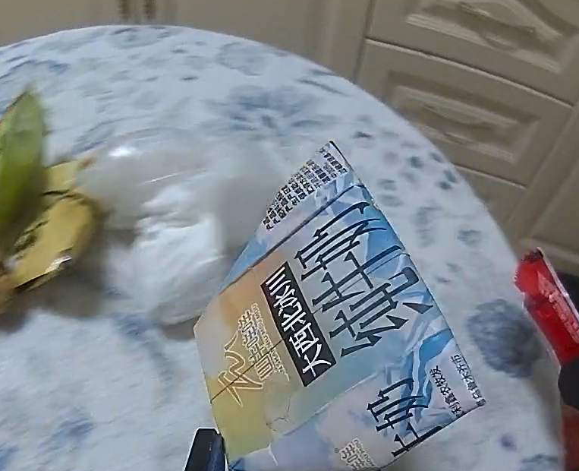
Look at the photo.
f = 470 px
**Tell me which of point 158,399 and point 344,251 is more distant from the lens.**
point 158,399

**hey which is further back, point 214,162 or point 126,3**
point 126,3

**State how much farther from the camera point 39,358 is than point 313,401.**
9.1 centimetres

**How far back from the lens is point 206,129?**
30.6 centimetres

**What's the spatial distance between point 39,358 and point 158,399?**
6.3 centimetres

**Please compute the straight-line distance between point 126,3 and point 313,401.**
87.1 centimetres

